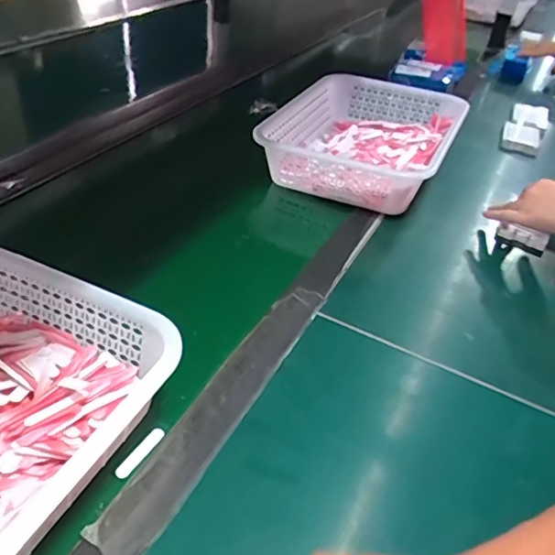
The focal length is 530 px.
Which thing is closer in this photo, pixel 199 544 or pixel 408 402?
pixel 199 544

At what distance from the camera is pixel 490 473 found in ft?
1.51

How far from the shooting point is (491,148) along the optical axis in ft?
3.42

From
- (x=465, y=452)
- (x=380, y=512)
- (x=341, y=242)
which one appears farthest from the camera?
(x=341, y=242)

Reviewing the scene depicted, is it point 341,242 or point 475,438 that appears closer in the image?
point 475,438

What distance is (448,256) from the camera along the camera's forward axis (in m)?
0.74

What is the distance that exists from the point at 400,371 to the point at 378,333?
59 mm

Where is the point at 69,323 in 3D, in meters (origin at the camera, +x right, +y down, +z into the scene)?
(-0.193, 0.043, 0.489)

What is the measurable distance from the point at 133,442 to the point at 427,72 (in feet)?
3.38

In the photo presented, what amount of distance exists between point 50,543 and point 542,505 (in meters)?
0.39

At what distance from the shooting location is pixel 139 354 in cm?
46.5

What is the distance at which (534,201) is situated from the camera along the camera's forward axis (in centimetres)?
66.9

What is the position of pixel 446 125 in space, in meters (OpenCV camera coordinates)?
(0.296, -0.266, 0.925)

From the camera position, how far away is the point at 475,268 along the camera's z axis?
2.329 ft

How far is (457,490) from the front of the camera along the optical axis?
1.470ft

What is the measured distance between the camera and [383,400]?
1.648ft

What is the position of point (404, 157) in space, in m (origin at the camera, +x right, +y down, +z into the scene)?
(0.199, -0.188, 0.830)

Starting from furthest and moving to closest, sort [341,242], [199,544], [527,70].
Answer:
[527,70], [341,242], [199,544]

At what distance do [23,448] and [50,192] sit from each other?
88.0 centimetres

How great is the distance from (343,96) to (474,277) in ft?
1.61

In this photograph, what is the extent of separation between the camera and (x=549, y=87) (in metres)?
1.50

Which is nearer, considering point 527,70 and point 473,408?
point 473,408

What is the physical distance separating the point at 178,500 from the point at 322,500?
113 mm
